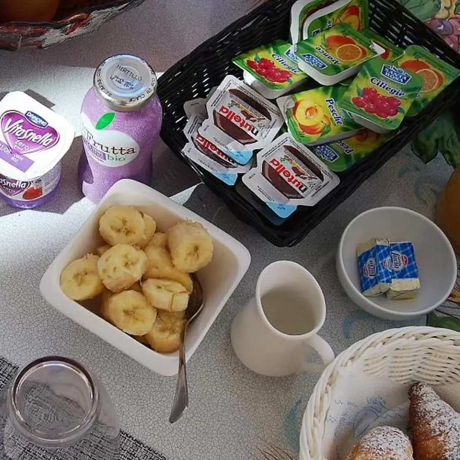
What's the black wicker basket at pixel (272, 30)'s width?
~16.2 cm
